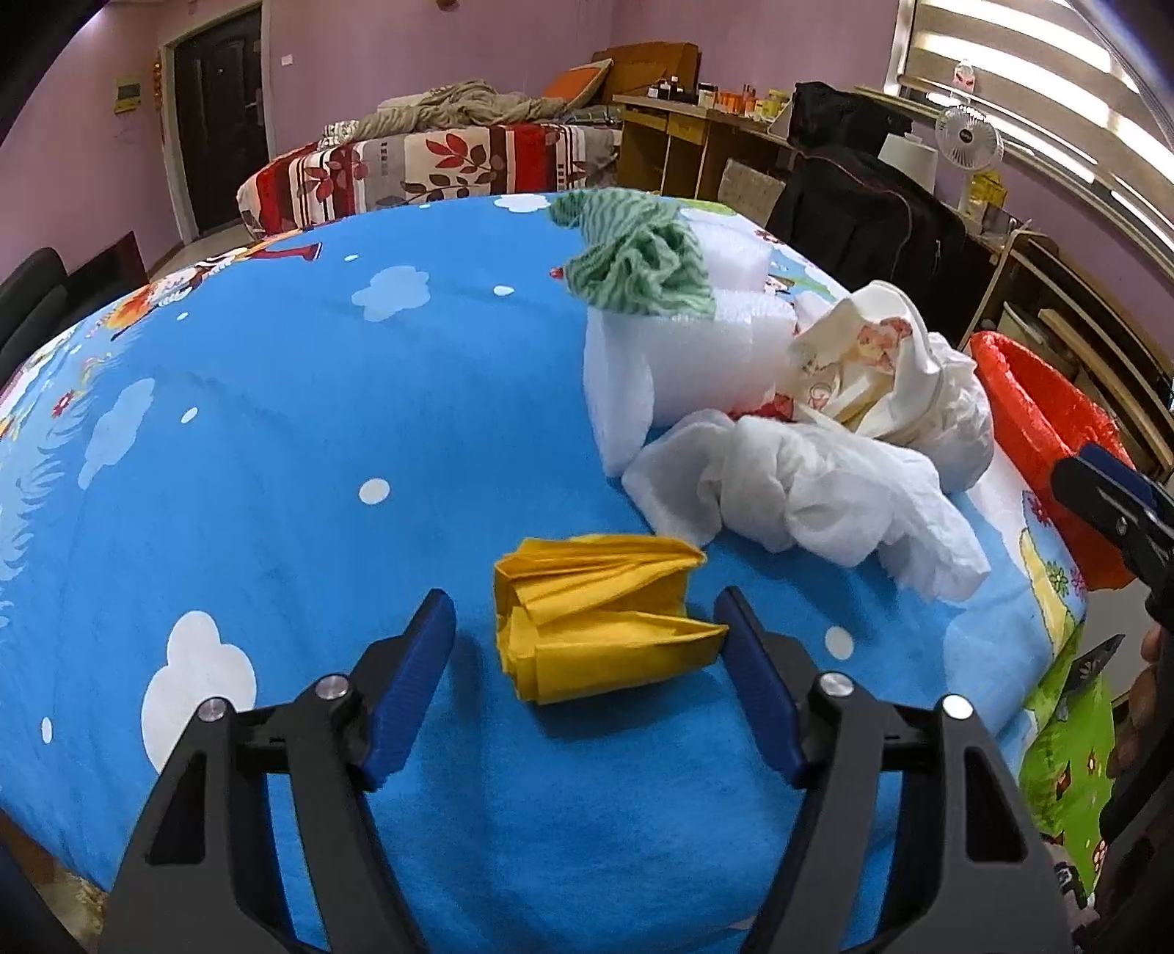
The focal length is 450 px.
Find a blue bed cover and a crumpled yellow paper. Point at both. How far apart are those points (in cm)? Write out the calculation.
Blue bed cover: pixel (294, 441), depth ~ 17.1 cm
Crumpled yellow paper: pixel (599, 617), depth ~ 10.7 cm
Difference in the image plane ~ 14.2 cm
Depth difference = 17.1 - 10.7 = 6.4 cm
Straight-line distance = sqrt(difference in the image plane**2 + depth difference**2) = sqrt(14.2**2 + 6.4**2) = 15.6 cm
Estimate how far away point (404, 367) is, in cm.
20.7
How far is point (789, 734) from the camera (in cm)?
6.6
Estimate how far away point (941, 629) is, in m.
0.13
